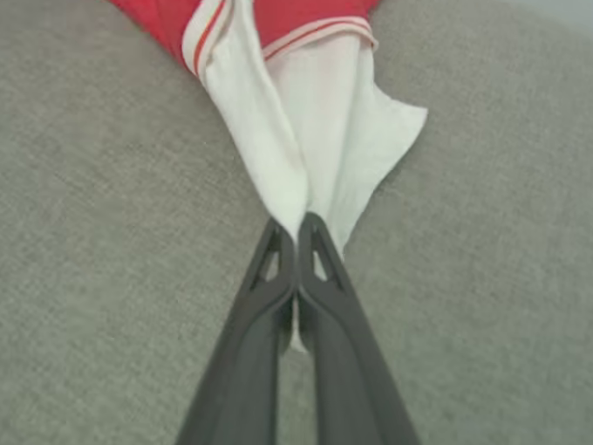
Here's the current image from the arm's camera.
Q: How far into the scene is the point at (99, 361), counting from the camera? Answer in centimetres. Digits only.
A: 13.9
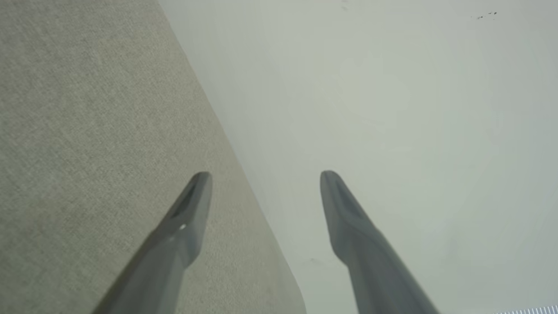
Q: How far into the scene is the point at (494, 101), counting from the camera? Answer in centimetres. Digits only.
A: 61.9
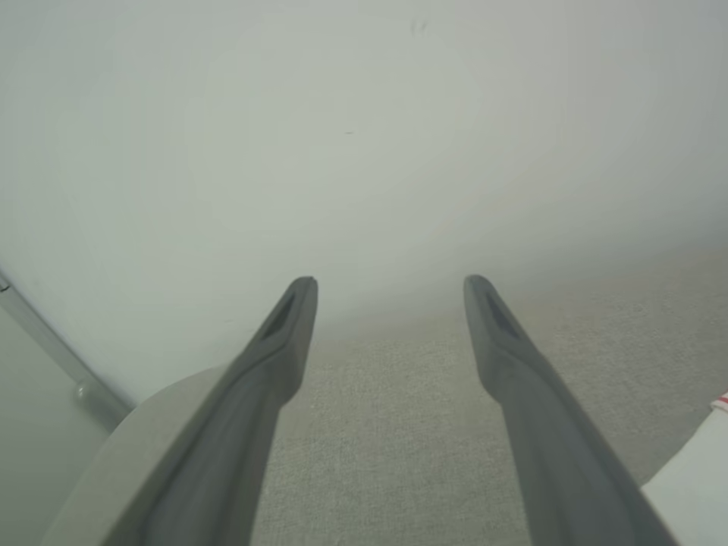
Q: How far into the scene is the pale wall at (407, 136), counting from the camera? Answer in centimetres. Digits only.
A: 45.0
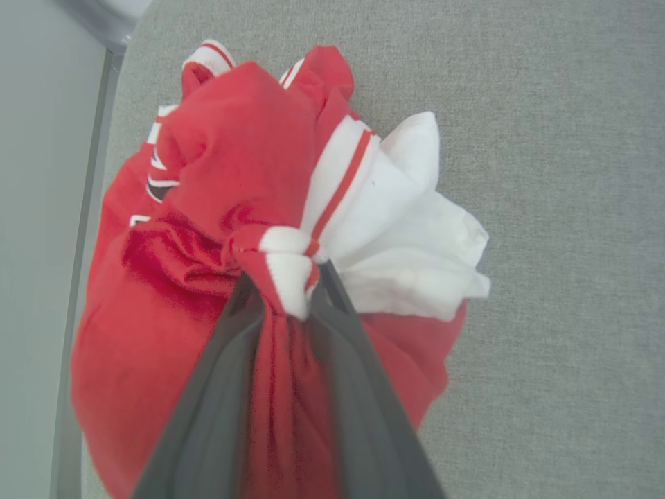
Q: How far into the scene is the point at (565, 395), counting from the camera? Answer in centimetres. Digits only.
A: 19.6
